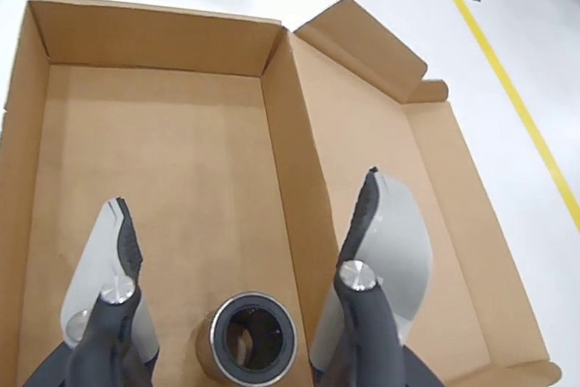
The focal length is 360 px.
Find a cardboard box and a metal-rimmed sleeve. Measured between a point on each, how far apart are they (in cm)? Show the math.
Cardboard box: pixel (156, 41), depth ≈ 31.2 cm
Metal-rimmed sleeve: pixel (251, 339), depth ≈ 24.1 cm
Difference in the image plane ≈ 24.9 cm
Depth difference = 31.2 - 24.1 = 7.1 cm
Straight-line distance = √(difference in the image plane² + depth difference²) = √(24.9² + 7.1²) = 25.9 cm
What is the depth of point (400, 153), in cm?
37.6
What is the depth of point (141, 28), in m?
0.298
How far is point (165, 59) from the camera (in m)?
0.331
